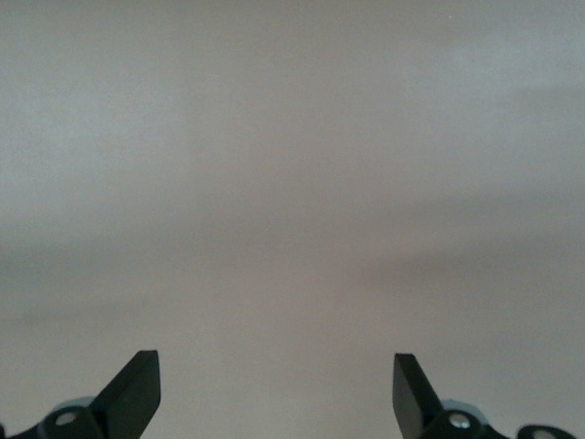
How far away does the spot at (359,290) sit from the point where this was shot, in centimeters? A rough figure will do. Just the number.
57

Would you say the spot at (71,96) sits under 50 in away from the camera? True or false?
True.

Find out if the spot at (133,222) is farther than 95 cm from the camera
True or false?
False.

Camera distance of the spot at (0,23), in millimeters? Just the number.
496

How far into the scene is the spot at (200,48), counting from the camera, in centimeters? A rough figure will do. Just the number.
50

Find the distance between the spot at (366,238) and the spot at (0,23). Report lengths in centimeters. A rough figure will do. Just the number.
54

